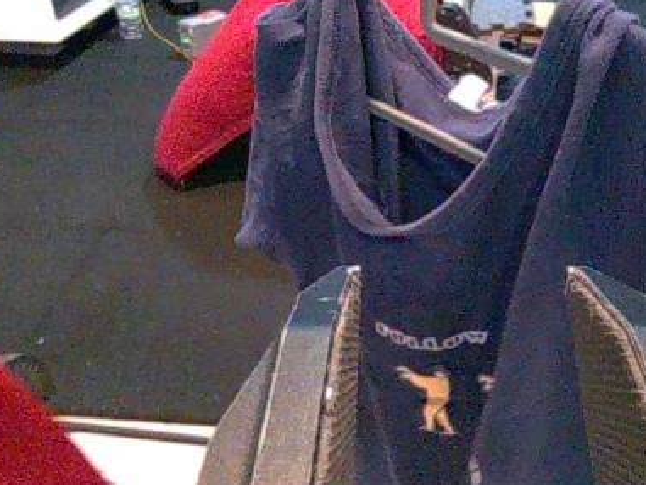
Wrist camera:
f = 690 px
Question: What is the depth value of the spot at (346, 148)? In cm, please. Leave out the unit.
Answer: 36.5

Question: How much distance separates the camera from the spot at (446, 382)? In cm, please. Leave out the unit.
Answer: 40.8

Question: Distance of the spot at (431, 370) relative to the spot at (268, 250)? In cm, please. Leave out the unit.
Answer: 12.6

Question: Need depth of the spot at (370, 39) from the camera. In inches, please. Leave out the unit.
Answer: 13.9

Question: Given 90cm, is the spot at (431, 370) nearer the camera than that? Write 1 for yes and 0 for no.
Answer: 1

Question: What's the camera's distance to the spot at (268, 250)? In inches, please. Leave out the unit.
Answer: 17.5

